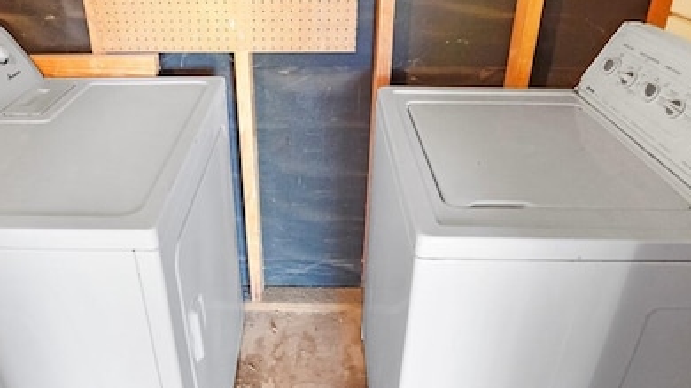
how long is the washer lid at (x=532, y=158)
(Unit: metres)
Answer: 0.53 m
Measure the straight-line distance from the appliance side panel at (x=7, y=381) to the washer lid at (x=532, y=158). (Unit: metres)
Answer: 1.05 m
